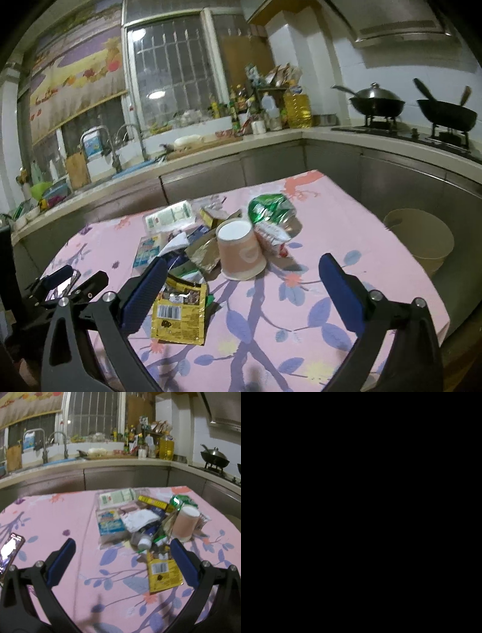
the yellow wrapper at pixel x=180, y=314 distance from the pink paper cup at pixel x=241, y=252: 12.7 cm
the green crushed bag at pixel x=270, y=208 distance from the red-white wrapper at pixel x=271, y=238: 11.4 cm
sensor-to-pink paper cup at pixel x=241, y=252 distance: 25.7 cm
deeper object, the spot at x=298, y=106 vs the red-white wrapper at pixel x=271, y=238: the spot at x=298, y=106
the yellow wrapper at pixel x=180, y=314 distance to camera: 21.8 cm
